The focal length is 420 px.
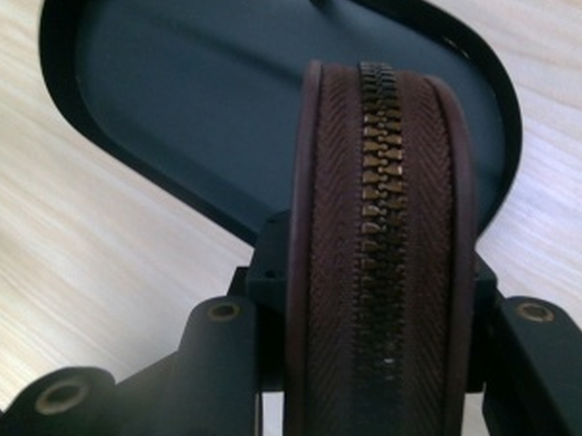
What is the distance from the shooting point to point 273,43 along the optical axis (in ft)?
0.83

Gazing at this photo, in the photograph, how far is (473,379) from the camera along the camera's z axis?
0.252 ft

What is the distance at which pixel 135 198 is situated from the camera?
0.28 meters

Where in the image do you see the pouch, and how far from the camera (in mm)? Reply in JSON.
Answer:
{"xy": [381, 198], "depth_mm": 65}

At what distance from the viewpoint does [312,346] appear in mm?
71

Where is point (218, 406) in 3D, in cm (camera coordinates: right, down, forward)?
(-0.9, 2.4, 5.4)

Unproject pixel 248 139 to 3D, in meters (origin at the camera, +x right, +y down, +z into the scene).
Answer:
(-0.025, -0.048, 0.257)

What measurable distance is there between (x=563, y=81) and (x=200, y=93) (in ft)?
0.68

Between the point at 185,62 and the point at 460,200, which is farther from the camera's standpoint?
the point at 185,62

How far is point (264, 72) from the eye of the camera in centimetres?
25.4

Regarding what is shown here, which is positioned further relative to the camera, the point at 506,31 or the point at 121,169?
the point at 121,169

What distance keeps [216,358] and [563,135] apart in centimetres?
22.0

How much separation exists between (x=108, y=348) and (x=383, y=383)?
26.2cm

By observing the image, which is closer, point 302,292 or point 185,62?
point 302,292

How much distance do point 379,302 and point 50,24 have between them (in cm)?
29.6

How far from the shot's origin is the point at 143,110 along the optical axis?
0.28 m

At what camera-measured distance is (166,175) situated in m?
0.27

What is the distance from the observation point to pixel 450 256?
0.214 ft
